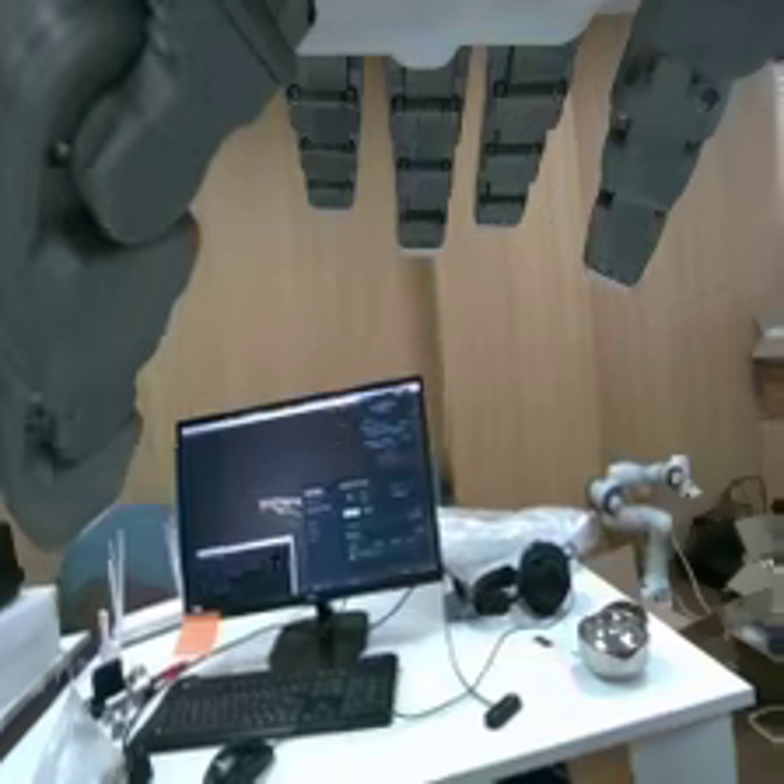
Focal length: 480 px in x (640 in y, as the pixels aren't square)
Pushing the orange note leftward: does that bring it nearer the image centre?
(A) yes (B) no
(B) no
If objects in the photo were listed from top to bottom, which of the monitor or the orange note would come later?
(A) the orange note (B) the monitor
(A) the orange note
To get the monitor sliding toward the orange note, which side of it do I hit, left or right, camera view?
(A) left (B) right
(B) right
If a gripper carried one of them right in front of its camera, which would leave less of the scene visible, the monitor or the shiny round bowl at column 614, row 642?
(A) the monitor (B) the shiny round bowl
(A) the monitor
